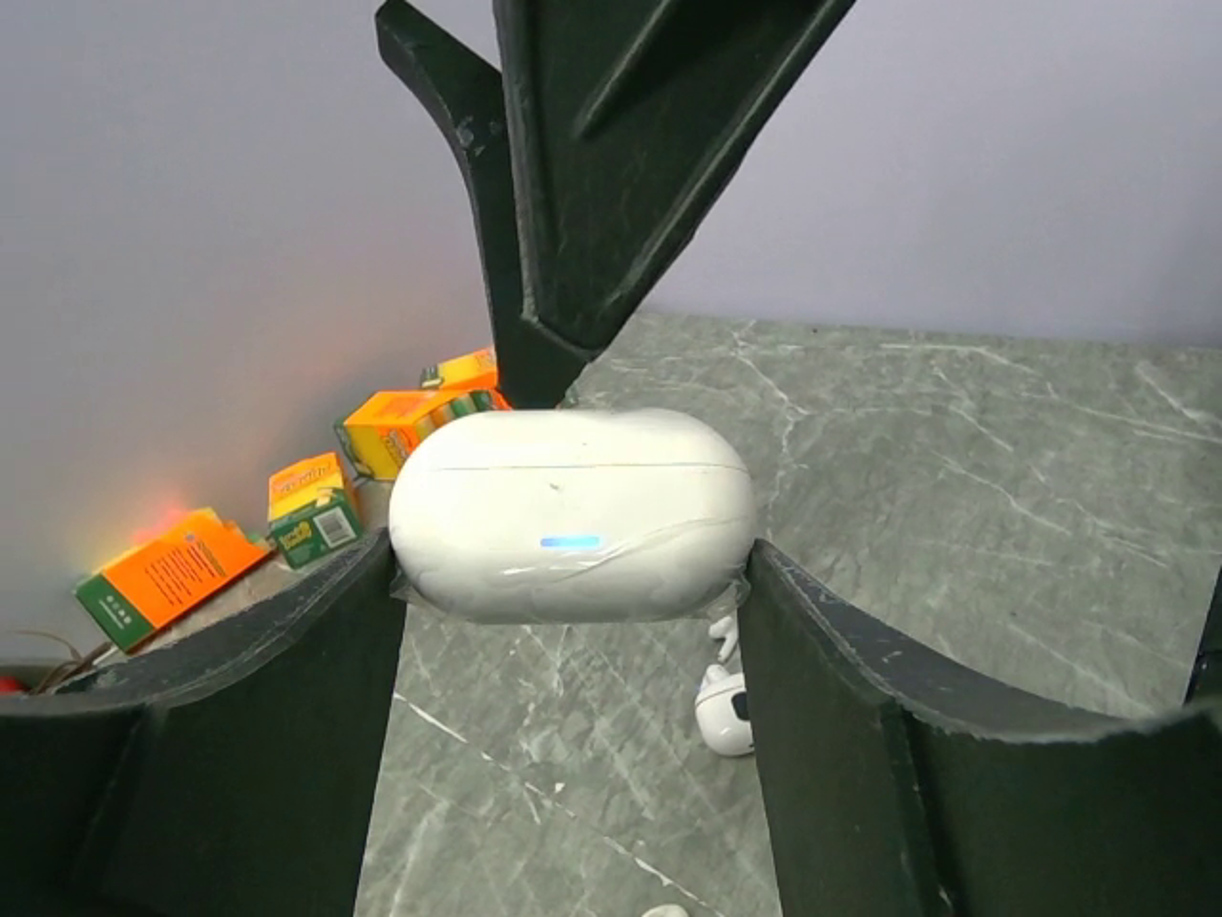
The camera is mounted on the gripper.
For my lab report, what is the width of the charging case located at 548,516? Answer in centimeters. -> 3.8 centimeters.
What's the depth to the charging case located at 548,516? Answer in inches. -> 5.0 inches.
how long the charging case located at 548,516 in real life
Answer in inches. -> 2.5 inches.
